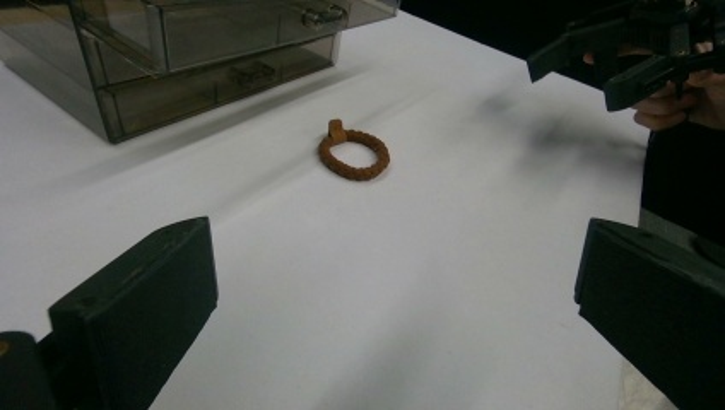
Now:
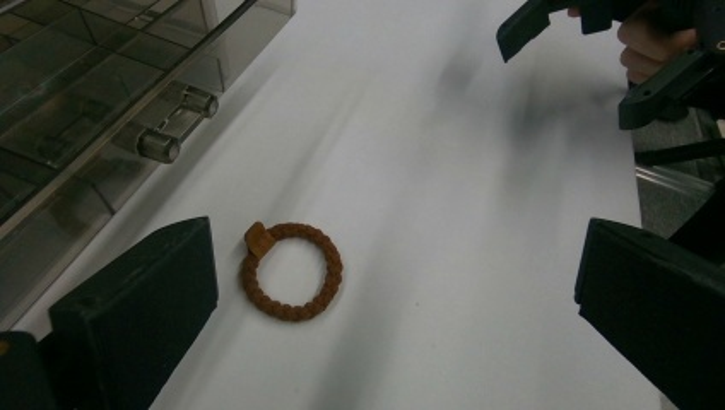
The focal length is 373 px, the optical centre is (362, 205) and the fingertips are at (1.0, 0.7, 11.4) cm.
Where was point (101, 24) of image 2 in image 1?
out of view
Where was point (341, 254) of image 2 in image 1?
[390, 158]
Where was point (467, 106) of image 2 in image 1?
[499, 120]
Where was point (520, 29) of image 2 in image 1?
[546, 60]
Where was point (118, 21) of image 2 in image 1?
out of view
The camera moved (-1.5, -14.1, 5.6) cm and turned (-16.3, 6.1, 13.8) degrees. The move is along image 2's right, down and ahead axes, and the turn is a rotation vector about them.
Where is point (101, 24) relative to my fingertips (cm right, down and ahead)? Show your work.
Same point in image 1: out of view, so can't triangulate
Depth by eye ≈ 16.5 cm
Right of the camera ≈ -11.7 cm
Down from the camera ≈ -8.1 cm
From the fingertips = (right, down, depth) − fingertips = (-11.7, -8.1, 16.5) − (1.0, 0.7, 11.4) = (-12.7, -8.8, 5.1) cm
Would the fingertips close on that exact spot? no
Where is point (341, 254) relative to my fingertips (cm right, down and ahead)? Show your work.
Same point in image 1: (390, 158)
Lens distortion: small
With the camera's turn undone = (390, 158) rotated by (16.3, -6.1, -13.8) degrees = (324, 43)
Parallax in y = 43 − 254 = -211 px
Pixels from centre = 43 − 205 = -162 px
Depth = (focal length × move down − pixels from centre × move ahead) ÷ parallax = (373 × (-14.1) − (-162) × 5.6) ÷ (-211) = (-5259.3 − (-907.2)) ÷ (-211) = -4352.1 ÷ (-211) = 20.6 cm
Right of the camera = (x − centre x) × depth ÷ focal length = (341 − 362) × 20.6 ÷ 373 = -1.2 cm
Down from the camera = (y − centre y) × depth ÷ focal length = (254 − 205) × 20.6 ÷ 373 = 2.7 cm
From the fingertips = (right, down, depth) − fingertips = (-1.2, 2.7, 20.6) − (1.0, 0.7, 11.4) = (-2.2, 2.0, 9.2) cm
Would the fingertips close on that exact spot? no
